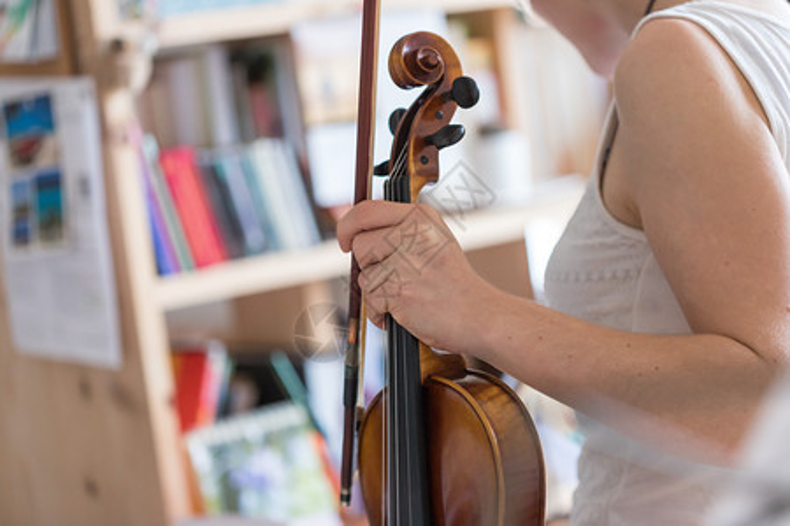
Question: How far does the camera sit from the book @ x=264, y=467 in m? Reply in plain English.
Answer: Roughly 2.12 metres.

Question: For this image, is the spot at pixel x=148, y=114 less than 1 metre away from the camera? Reply YES or NO.
Answer: NO

Question: Of the spot at pixel x=255, y=405 and the violin pegbox, which has the smaller depth? Reply in plain English.
Answer: The nearer one is the violin pegbox.

Question: How far away does the spot at pixel x=655, y=107 sit from the point where this was shot in m? Reply in plain English.
Answer: The spot at pixel x=655, y=107 sits about 1.12 metres away.

